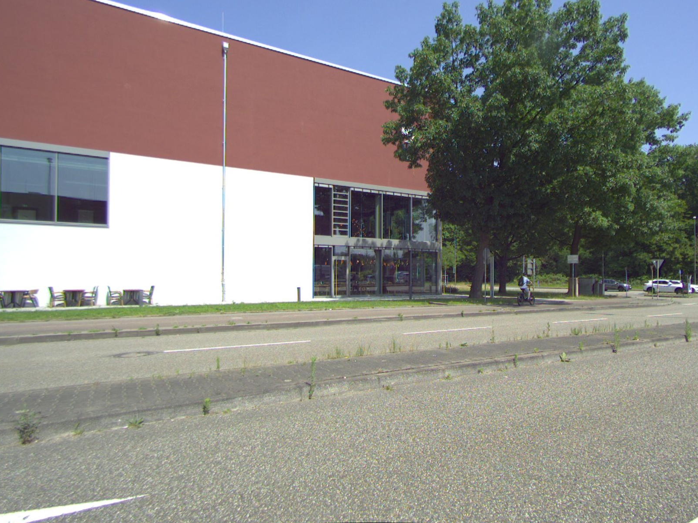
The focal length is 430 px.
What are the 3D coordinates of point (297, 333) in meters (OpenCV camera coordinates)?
(-1.28, 1.74, 10.87)

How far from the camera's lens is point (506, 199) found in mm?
21910

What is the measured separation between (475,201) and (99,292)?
19.6 m

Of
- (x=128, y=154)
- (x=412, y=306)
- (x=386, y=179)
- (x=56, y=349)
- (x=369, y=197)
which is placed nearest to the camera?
(x=56, y=349)

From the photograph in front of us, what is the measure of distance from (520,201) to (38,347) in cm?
2227

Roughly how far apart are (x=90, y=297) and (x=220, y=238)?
6596mm

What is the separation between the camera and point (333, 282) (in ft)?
89.6

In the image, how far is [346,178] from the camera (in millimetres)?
27856

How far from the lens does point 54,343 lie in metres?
9.89

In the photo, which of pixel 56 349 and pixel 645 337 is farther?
pixel 56 349

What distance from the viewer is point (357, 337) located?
10042 millimetres

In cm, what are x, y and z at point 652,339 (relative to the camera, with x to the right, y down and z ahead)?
(598, 148, 808)

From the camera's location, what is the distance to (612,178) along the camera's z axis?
20.2m

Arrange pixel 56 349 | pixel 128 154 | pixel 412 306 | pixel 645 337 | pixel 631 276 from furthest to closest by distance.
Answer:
pixel 631 276, pixel 128 154, pixel 412 306, pixel 56 349, pixel 645 337

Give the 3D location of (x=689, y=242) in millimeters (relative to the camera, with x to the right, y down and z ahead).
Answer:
(54416, -2868, 65404)

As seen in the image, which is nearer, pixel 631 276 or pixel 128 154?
pixel 128 154

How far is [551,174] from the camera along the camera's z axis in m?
22.1

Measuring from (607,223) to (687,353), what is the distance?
29.3m

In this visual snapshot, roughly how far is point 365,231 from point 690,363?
93.8 ft

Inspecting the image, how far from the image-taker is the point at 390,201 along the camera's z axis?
33.4 m

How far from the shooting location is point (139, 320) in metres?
13.0

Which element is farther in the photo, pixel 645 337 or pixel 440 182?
pixel 440 182

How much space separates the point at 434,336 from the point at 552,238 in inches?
1424
